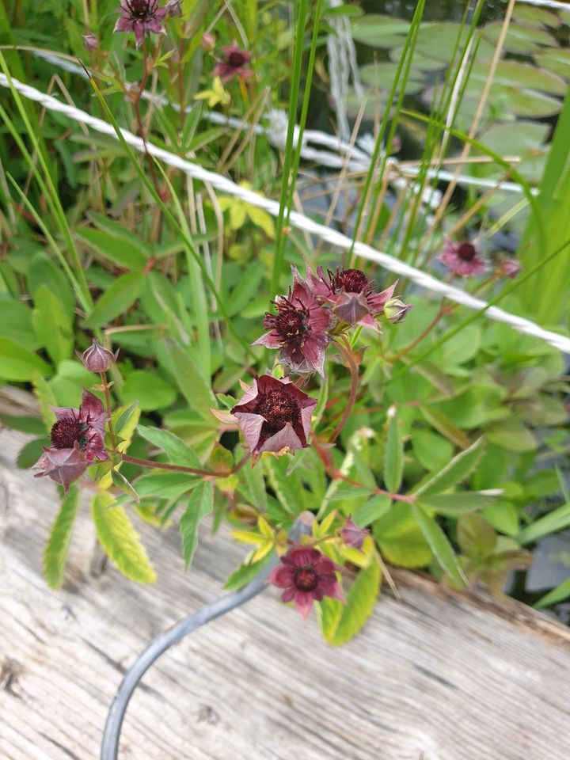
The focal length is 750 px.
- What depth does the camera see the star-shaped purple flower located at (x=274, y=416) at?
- 22.8 cm or so.
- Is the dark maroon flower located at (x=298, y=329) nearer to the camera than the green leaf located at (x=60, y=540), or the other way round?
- The dark maroon flower is the nearer one.
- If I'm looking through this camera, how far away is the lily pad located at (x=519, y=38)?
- It's roughly 87.2 cm from the lens.
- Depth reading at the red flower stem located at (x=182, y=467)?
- Around 27.9 cm.
